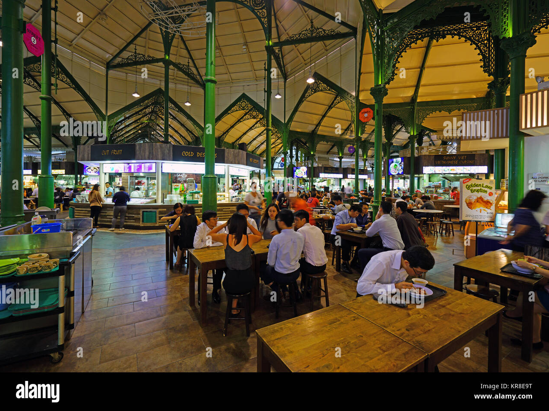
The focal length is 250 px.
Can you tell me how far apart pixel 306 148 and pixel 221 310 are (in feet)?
65.0

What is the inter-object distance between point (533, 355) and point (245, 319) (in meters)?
3.07

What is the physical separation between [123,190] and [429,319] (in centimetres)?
1028

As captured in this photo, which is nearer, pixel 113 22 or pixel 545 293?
pixel 545 293

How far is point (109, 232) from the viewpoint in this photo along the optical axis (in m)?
9.03

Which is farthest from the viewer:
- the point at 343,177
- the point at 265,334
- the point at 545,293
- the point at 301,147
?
the point at 343,177

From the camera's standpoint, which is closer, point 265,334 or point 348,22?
point 265,334

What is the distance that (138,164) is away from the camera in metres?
10.8

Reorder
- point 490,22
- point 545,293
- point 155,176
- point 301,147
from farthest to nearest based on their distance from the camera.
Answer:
point 301,147 → point 155,176 → point 490,22 → point 545,293

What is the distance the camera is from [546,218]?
3.48 metres

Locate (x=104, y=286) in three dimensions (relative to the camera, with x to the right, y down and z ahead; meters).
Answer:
(-2.92, 1.40, 4.24)

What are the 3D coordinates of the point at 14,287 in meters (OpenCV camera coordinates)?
(-2.74, 0.86, 2.60)

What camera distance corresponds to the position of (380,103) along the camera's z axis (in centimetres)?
771

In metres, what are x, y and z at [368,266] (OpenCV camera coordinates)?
(0.89, 0.57, 2.33)

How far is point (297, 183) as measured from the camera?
2515 centimetres

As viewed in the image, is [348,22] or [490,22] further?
[348,22]

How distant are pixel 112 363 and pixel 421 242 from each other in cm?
491

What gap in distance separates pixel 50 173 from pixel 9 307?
491cm

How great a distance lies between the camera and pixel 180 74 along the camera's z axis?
1692 cm

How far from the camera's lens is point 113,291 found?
13.3ft

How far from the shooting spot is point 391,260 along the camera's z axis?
2.28 metres

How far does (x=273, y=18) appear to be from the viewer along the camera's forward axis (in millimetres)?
12513

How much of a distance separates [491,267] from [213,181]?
4712 millimetres
